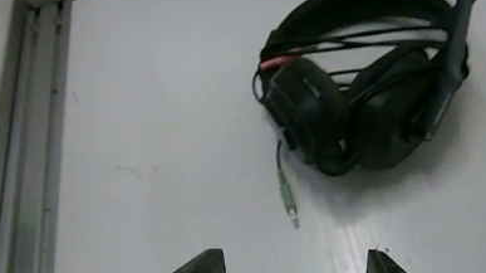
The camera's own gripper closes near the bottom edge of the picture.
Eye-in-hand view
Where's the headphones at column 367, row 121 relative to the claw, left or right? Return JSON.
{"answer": "right"}

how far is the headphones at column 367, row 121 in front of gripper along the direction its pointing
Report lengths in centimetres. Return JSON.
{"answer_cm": 16.4}

